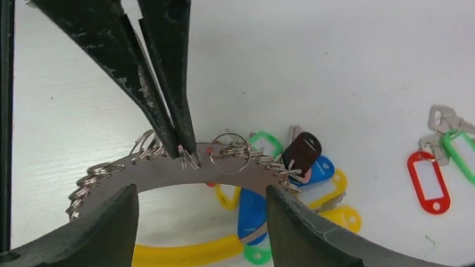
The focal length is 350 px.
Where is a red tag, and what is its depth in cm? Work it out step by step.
Position in the image: (433, 196)
Edges: (417, 151), (439, 213)
Size in the image = sqrt((439 - 417)^2 + (213 - 151)^2) = 66 px
True size ≈ 4.9 cm
Distance from the camera = focal length * true size / size in the image = 350 * 4.9 / 66 = 26.0 cm
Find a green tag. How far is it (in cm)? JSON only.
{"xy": [465, 152], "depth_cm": 26.7}
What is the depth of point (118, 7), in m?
0.106
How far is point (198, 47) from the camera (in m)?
0.299
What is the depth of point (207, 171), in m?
0.191
